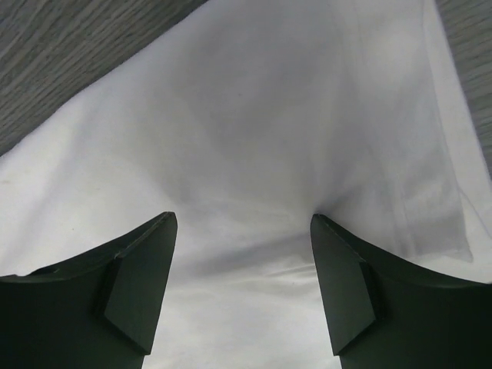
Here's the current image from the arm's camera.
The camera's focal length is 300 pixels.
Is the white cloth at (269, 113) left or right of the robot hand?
Right.
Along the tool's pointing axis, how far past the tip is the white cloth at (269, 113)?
0.9 inches.
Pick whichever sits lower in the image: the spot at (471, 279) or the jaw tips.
The spot at (471, 279).
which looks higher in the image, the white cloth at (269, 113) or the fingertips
The white cloth at (269, 113).
